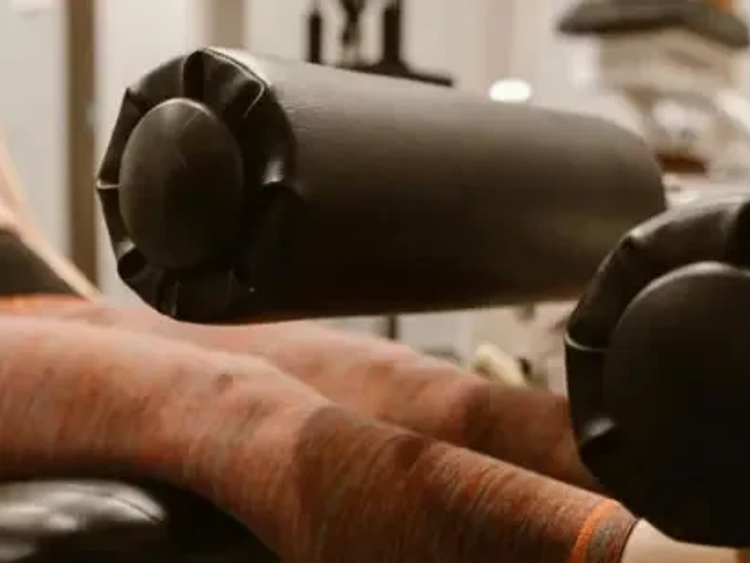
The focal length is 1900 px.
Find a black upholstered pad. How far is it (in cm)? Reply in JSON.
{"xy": [17, 549], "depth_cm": 115.1}
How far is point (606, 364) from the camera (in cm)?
86.9
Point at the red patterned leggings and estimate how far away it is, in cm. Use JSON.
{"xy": [248, 444], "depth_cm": 113.5}
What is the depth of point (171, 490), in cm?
120.9
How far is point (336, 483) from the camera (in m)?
1.06
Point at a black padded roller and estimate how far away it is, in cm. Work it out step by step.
Pixel: (356, 197)
Opposite edges: (98, 184), (661, 208)
Apparent size = sqrt((661 - 98)**2 + (208 - 184)**2) = 564 px
True size ~ 30.1 cm
Depth = focal length * true size / apparent size = 1900 * 30.1 / 564 = 101.4 cm
